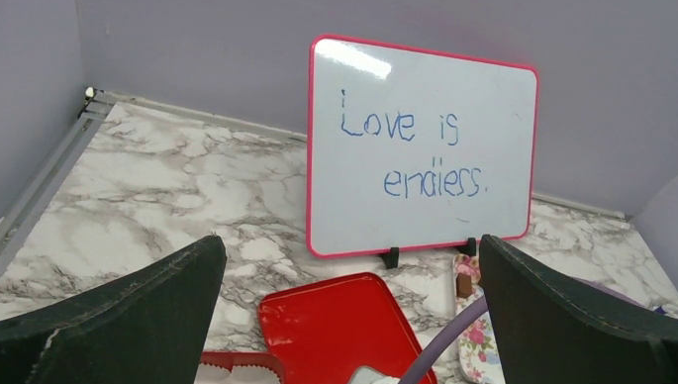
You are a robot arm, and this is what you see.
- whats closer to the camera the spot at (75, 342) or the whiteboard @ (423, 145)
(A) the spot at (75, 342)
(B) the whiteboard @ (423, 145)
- (A) the spot at (75, 342)
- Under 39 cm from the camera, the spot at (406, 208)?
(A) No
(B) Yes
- (A) No
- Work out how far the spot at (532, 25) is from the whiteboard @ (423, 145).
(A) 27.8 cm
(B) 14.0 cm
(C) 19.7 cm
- (A) 27.8 cm
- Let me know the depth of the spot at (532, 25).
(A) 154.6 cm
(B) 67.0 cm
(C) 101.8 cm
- (B) 67.0 cm
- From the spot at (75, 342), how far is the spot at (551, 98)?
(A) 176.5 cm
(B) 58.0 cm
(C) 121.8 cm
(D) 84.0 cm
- (D) 84.0 cm
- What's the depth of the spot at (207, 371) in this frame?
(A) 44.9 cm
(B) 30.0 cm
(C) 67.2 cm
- (A) 44.9 cm
